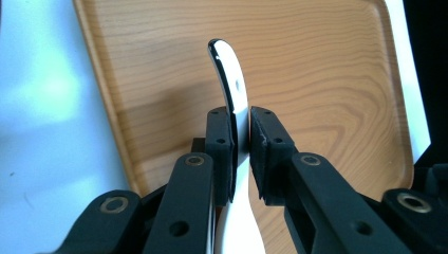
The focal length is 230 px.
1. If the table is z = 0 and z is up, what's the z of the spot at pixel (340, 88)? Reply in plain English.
Measured up from the table, the spot at pixel (340, 88) is at 0.0cm.
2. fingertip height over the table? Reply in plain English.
The tool tip's height over the table is 2.7cm.
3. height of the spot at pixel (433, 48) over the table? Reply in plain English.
Measured up from the table, the spot at pixel (433, 48) is at 2.0cm.
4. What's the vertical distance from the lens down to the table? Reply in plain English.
The lens's height over the table is 10.9cm.
